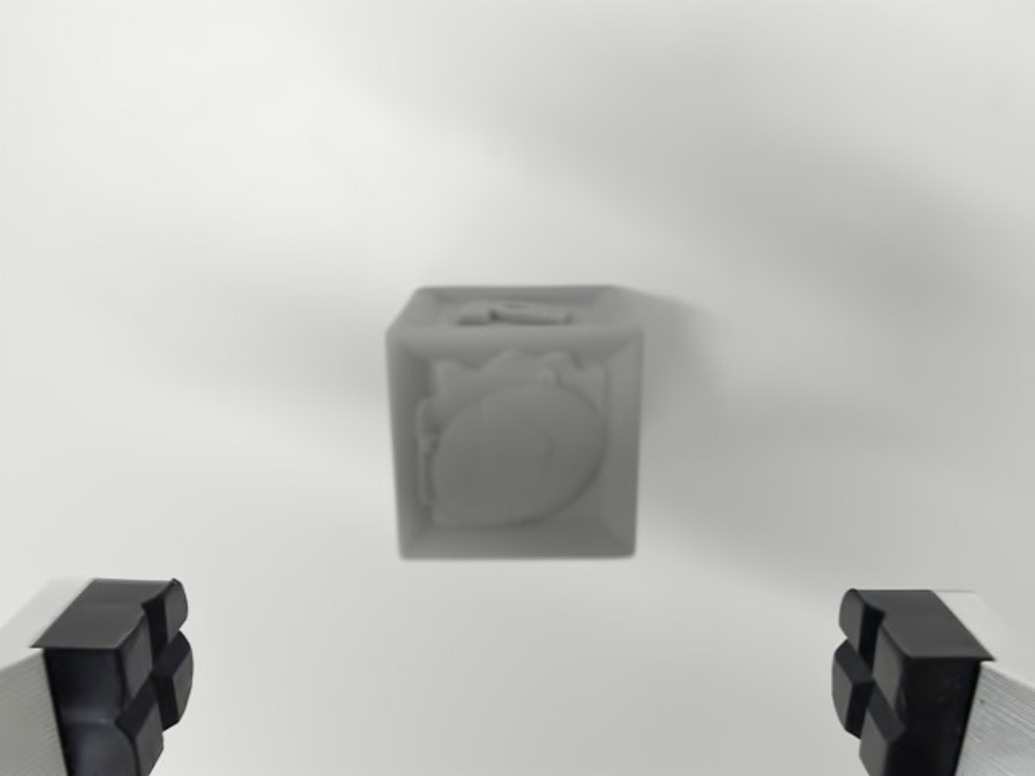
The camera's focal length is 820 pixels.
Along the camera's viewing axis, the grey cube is 17.5 cm out.
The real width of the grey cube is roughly 5.3 cm.
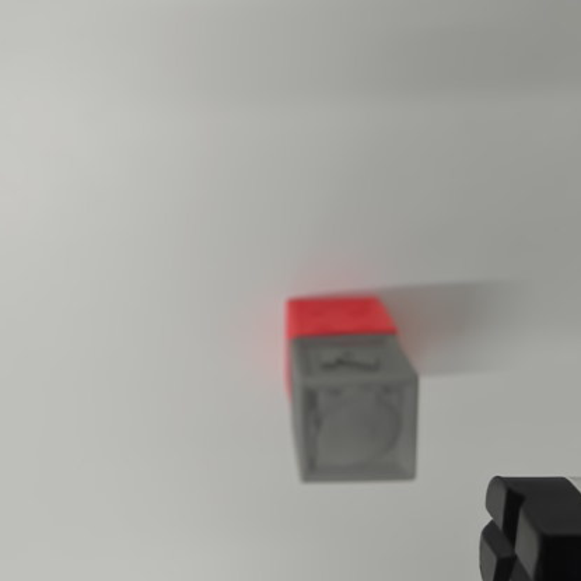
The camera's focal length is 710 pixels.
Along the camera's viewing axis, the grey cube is 32.1 cm out.
